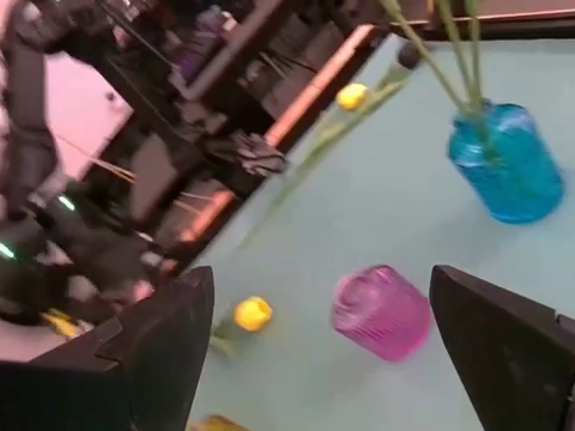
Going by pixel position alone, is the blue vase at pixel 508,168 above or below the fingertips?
above

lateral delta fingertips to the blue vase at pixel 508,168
15.2 centimetres right

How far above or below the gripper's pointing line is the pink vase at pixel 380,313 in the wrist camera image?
12.1 centimetres down

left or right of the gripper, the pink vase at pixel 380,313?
right

